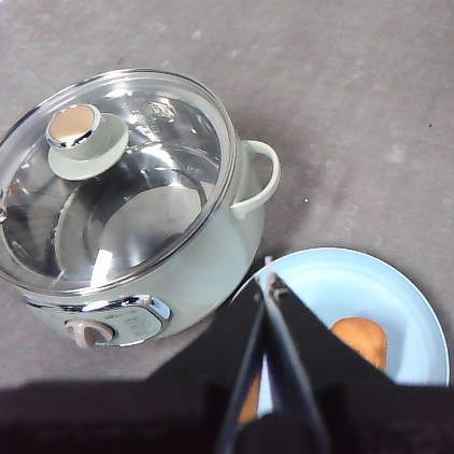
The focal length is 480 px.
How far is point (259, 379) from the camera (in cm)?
12.3
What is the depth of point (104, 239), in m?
0.520
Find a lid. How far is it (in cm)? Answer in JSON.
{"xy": [105, 190], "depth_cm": 53.1}
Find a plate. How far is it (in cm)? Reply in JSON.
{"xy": [340, 282], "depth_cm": 46.6}
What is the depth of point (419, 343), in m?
0.424
